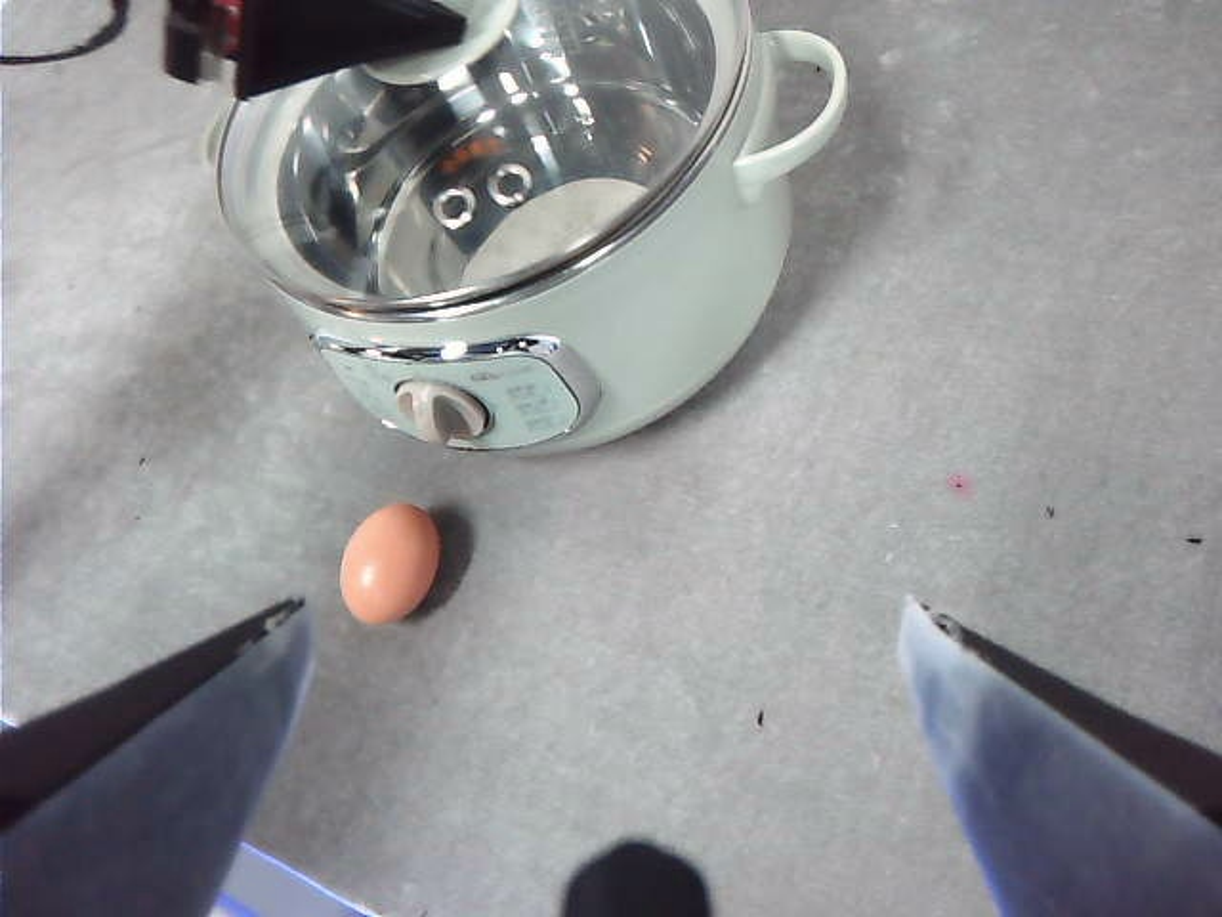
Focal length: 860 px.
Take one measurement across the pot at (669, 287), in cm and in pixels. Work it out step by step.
Actual size ≈ 24.4 cm
Edges: (231, 226), (789, 226)
Size in pixels = 789 − 231 = 558 px
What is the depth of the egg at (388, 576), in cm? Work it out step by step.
Actual size ≈ 5.7 cm
Edges: (382, 624), (399, 503)
Size in pixels = √((399 − 382)² + (624 − 503)²) = 122 px
Depth = focal length × actual size ÷ size in pixels = 860 × 5.7 ÷ 122 = 40.2 cm
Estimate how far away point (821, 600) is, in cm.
36.8
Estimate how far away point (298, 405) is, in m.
0.495
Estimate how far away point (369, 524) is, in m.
0.406
